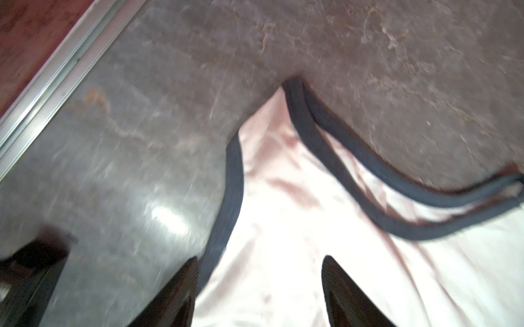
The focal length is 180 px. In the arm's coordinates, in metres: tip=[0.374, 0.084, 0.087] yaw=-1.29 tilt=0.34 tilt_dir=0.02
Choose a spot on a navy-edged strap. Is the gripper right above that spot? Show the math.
Navy-edged strap: at (233, 192)
Where the gripper would land: (250, 209)
Offset right in the picture ≈ -0.015 m
Offset up in the picture ≈ 0.016 m
Picture right, in the arm's axes = (cos(yaw), sin(yaw)) = (cos(-1.29), sin(-1.29)) = (0.277, -0.961)
Picture up, in the arm's axes = (-sin(yaw), cos(yaw)) = (0.961, 0.277)
Move = offset right · picture right + offset up · picture up = -0.015 · (0.277, -0.961) + 0.016 · (0.961, 0.277) = (0.011, 0.019) m
Target = tip + move = (0.374, 0.084) + (0.011, 0.019) = (0.385, 0.103) m
Length of the move = √(0.011² + 0.019²) = 0.022 m
Lined up (within 0.02 m)? 0.022 ≥ 0.02, so no
